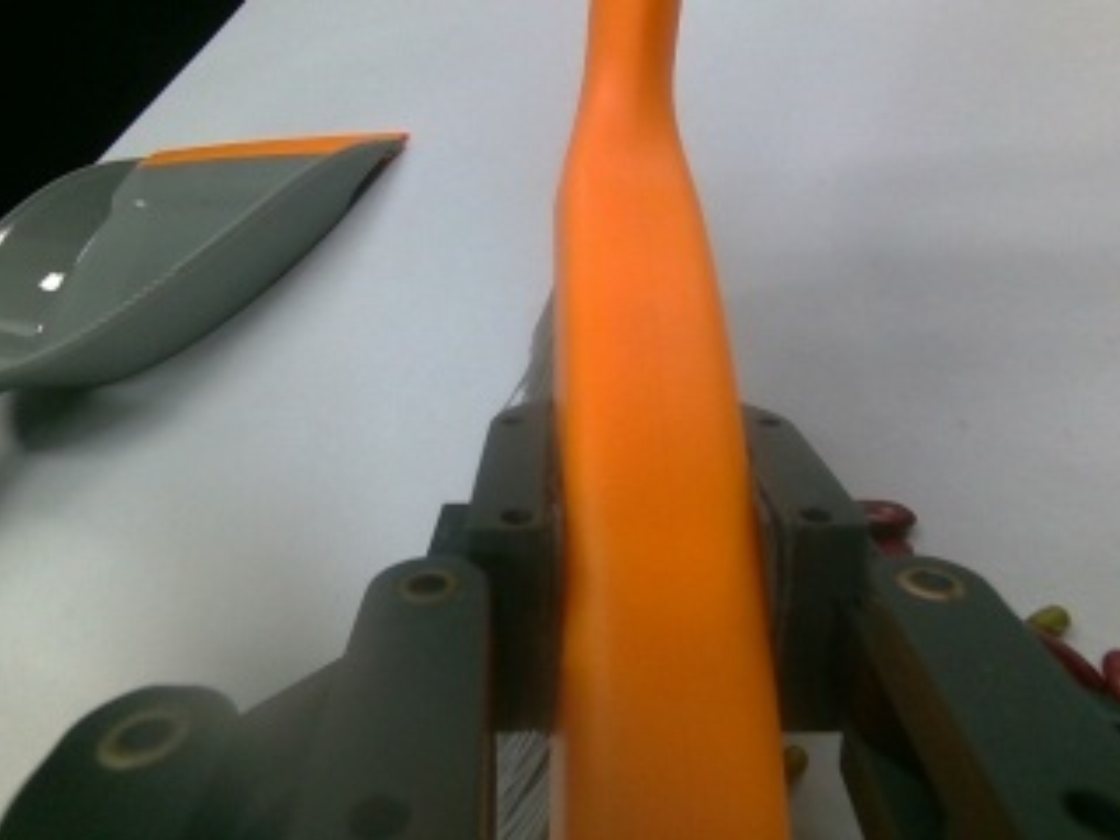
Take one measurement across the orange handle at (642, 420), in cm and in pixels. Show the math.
Physical span ~ 2.1 cm
Edges: (558, 420), (740, 420)
Span in the image = 740 - 558 = 182 px
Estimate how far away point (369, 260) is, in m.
0.246
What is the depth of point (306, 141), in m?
0.311
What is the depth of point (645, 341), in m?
0.088
